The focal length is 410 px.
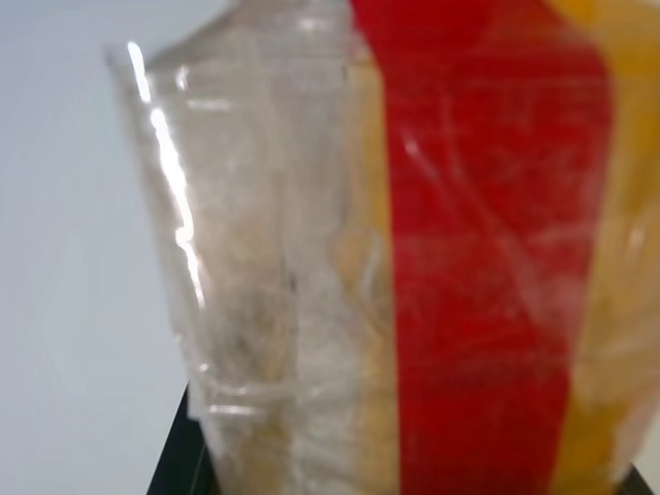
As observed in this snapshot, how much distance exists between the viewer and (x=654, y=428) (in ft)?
0.597

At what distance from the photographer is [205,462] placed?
60 millimetres

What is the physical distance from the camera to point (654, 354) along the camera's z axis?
0.172m

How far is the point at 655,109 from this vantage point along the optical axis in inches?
7.35

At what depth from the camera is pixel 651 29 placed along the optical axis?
0.609 ft

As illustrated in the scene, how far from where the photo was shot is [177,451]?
62 millimetres
